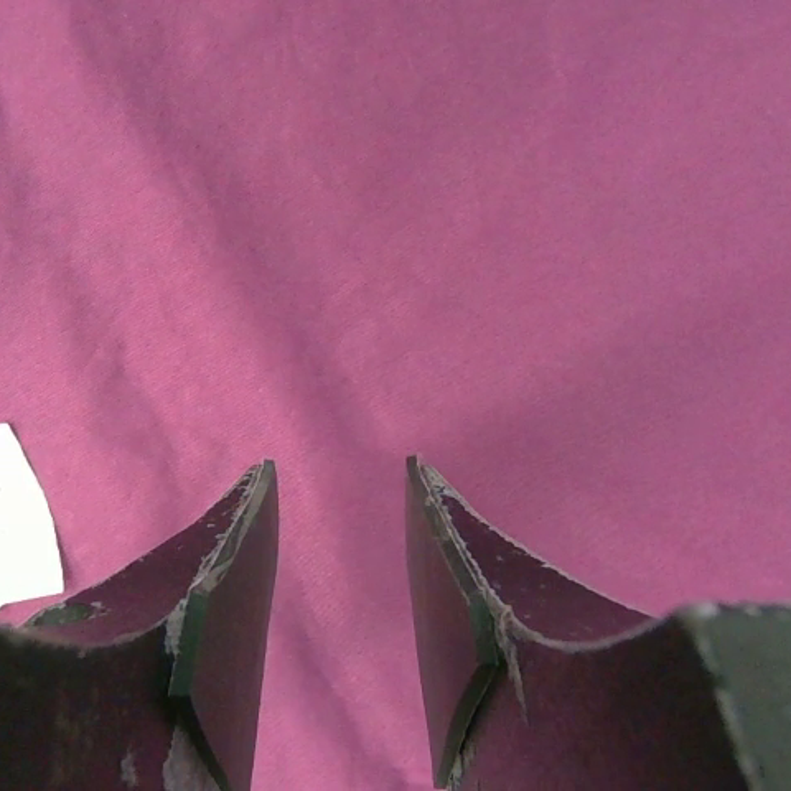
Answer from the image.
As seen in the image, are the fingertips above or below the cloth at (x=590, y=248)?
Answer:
In the image, the fingertips are below the cloth at (x=590, y=248).
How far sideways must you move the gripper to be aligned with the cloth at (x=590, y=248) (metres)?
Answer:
The side-to-side move that centers the gripper on the cloth at (x=590, y=248) is 0.086 metres to the right.
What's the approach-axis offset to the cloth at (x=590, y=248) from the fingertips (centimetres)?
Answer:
Moving straight along its axis, the tool tip reaches the level of the cloth at (x=590, y=248) after 11.4 centimetres.
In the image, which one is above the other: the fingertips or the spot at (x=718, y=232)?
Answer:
In the image, the spot at (x=718, y=232) is above the fingertips.
